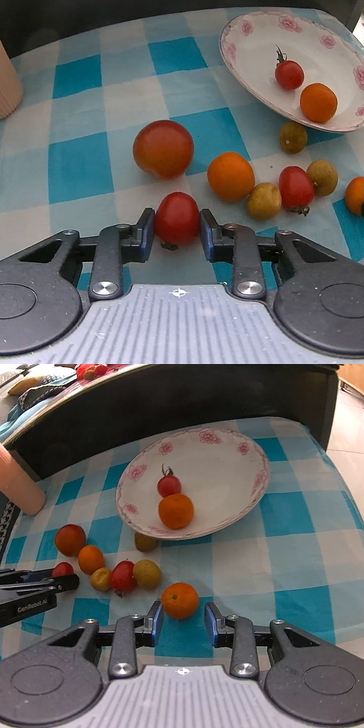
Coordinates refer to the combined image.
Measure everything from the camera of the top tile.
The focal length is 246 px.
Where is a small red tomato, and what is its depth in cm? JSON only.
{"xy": [289, 73], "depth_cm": 20.9}
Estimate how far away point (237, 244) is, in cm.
9.0
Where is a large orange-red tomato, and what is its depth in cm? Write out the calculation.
Location: (163, 148)
Edge pixels: (137, 135), (191, 161)
Size in pixels = √((191 − 137)² + (161 − 135)²) = 60 px
True size ≈ 4.2 cm
Distance from the camera = focal length × true size ÷ size in pixels = 246 × 4.2 ÷ 60 = 17.2 cm
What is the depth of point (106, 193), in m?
0.183
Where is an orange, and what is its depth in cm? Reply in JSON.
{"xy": [318, 102], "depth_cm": 18.8}
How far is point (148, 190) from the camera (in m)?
0.184
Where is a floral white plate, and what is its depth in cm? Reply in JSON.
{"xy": [248, 68], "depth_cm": 23.3}
